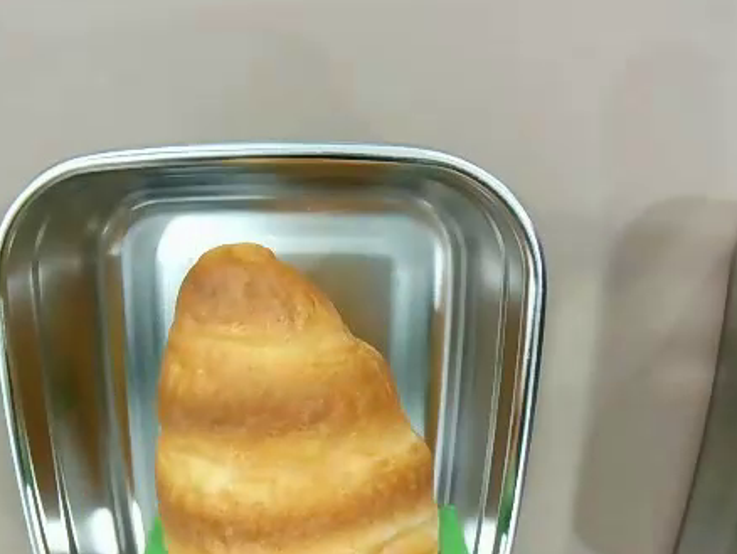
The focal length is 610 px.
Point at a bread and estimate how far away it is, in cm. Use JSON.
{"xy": [296, 474], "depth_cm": 10.2}
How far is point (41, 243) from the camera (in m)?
0.140
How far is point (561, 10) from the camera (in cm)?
15.6
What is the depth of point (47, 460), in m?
0.154
